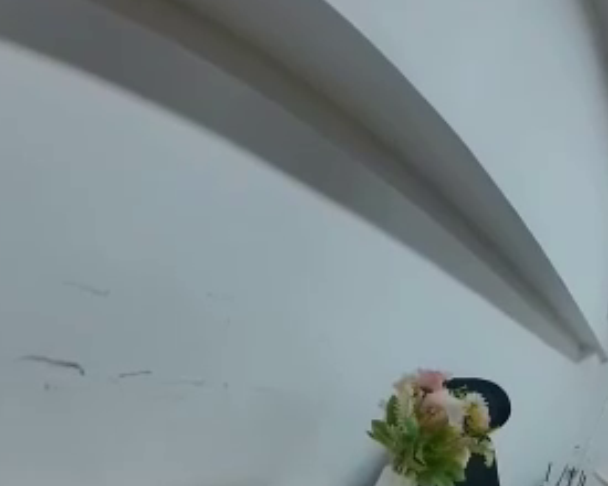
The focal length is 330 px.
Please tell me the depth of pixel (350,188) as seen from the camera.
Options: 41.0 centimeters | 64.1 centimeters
64.1 centimeters
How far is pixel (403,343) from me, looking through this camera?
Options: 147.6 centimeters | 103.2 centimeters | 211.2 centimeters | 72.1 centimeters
72.1 centimeters
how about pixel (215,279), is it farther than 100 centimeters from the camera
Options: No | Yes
No
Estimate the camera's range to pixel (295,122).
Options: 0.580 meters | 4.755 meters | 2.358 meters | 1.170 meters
0.580 meters
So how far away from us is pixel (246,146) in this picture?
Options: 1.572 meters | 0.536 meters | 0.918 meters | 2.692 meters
0.536 meters
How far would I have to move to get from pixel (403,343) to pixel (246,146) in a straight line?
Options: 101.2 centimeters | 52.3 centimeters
52.3 centimeters
